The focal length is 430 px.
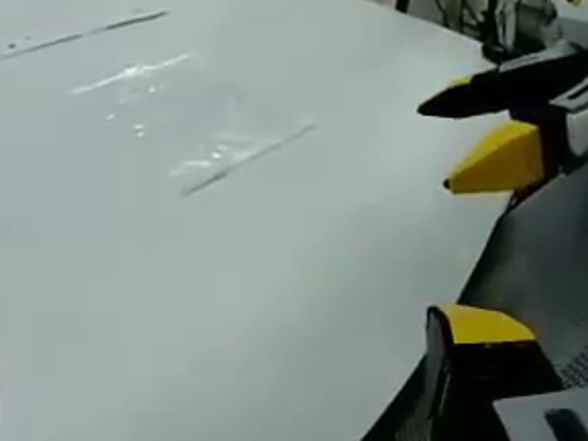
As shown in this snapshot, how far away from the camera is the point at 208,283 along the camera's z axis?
274 mm

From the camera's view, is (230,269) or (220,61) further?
(220,61)

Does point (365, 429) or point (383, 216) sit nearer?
point (365, 429)

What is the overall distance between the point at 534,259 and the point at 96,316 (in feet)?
0.966

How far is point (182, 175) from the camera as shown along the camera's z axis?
34.4cm

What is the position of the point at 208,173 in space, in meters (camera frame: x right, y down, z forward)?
(-0.071, -0.039, 0.352)

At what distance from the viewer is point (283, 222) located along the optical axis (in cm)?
32.7

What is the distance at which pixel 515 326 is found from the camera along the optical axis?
0.101m

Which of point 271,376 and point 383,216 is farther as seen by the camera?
point 383,216

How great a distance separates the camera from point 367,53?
2.016ft

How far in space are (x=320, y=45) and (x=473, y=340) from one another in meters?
0.584

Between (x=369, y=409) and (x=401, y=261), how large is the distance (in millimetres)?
122

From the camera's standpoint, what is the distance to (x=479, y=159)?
0.188 meters

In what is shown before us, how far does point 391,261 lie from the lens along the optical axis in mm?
314

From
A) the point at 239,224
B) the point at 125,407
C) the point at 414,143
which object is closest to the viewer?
the point at 125,407

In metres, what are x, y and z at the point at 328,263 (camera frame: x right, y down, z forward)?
(0.025, 0.031, 0.305)

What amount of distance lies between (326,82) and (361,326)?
342mm

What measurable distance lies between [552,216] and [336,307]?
7.11 inches

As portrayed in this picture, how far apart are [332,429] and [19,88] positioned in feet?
1.493

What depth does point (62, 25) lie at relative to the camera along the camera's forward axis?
54.0 centimetres

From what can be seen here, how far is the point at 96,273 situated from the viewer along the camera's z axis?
0.259 m

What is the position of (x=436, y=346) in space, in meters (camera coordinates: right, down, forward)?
(0.038, 0.034, 0.106)

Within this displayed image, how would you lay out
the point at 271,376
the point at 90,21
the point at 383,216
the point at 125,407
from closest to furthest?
the point at 125,407 < the point at 271,376 < the point at 383,216 < the point at 90,21
